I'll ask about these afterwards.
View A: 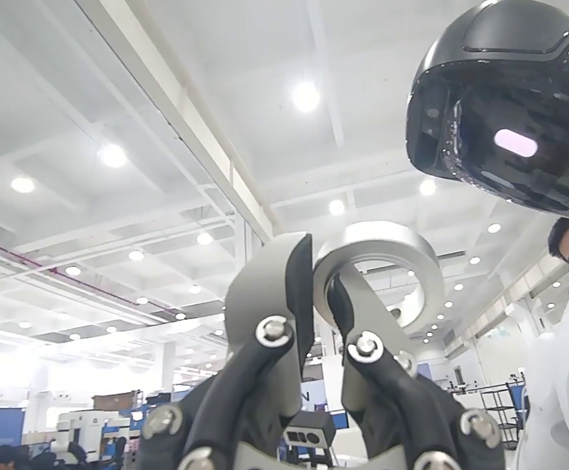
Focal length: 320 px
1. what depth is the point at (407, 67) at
4.51 meters
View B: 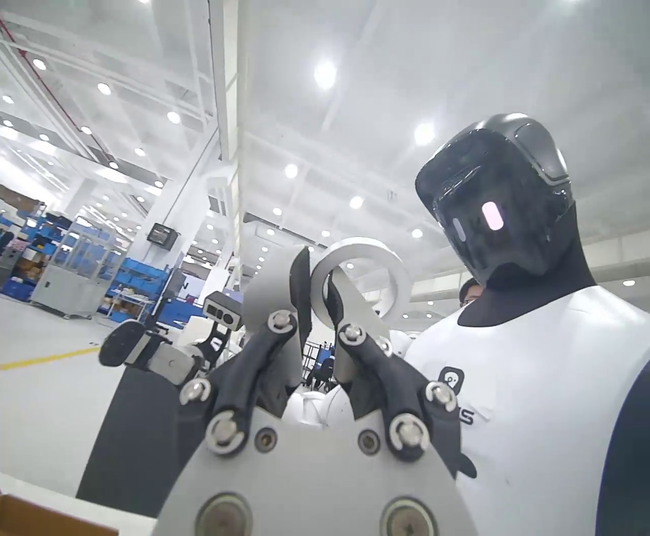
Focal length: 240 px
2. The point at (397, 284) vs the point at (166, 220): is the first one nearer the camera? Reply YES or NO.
YES
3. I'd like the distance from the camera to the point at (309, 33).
3.63 meters
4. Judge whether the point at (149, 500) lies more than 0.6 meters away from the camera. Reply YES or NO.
YES
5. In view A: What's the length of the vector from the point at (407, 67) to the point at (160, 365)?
7.71 meters
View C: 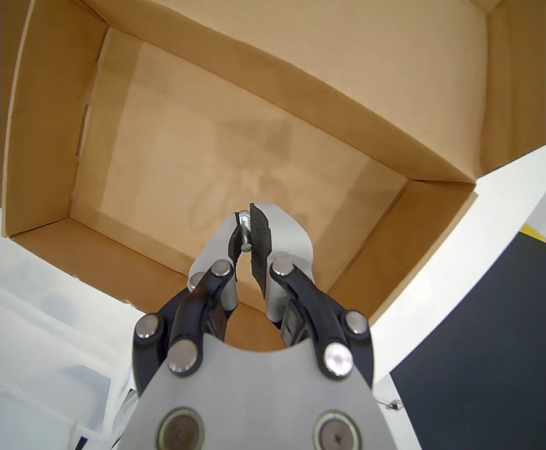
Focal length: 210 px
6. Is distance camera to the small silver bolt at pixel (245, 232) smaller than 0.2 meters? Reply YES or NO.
YES
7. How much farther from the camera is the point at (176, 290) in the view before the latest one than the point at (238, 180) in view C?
5.60 meters
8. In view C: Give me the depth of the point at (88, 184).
0.22 meters
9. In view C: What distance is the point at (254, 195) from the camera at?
0.20 meters
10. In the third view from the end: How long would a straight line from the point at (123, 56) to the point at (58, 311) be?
6.26 meters
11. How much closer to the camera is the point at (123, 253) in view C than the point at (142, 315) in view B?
4.93 meters
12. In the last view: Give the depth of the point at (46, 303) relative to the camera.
0.22 meters
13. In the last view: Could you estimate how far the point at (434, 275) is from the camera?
0.21 meters
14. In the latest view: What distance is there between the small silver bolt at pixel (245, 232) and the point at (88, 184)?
0.20 meters
